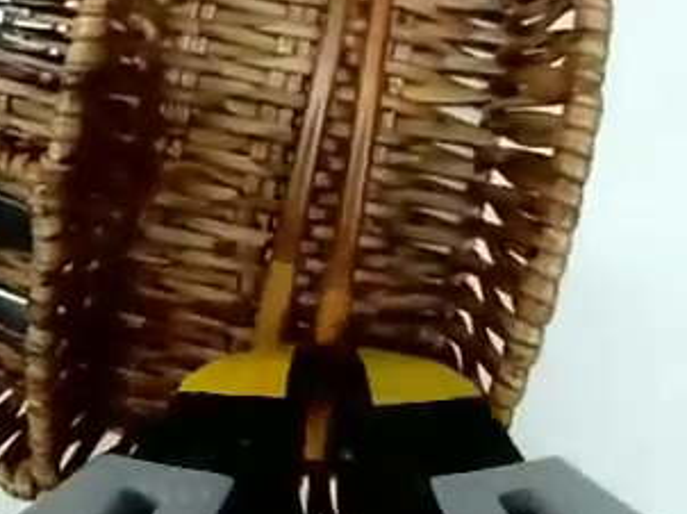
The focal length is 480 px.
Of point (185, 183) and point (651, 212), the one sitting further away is point (651, 212).
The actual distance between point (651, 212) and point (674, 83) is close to 5 cm.
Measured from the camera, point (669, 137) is 15 cm away.
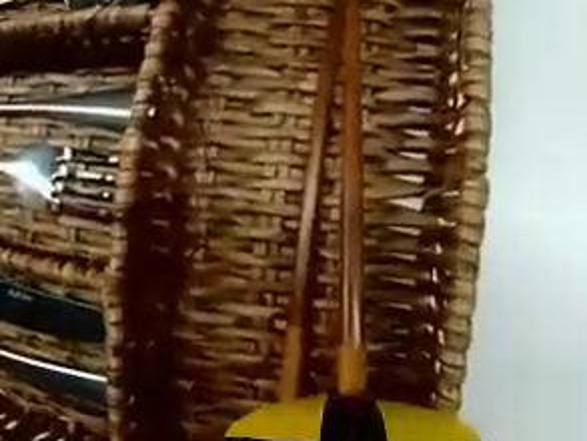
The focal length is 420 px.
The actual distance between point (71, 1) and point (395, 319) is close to 23 cm.
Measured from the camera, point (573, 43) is 16 cm away.
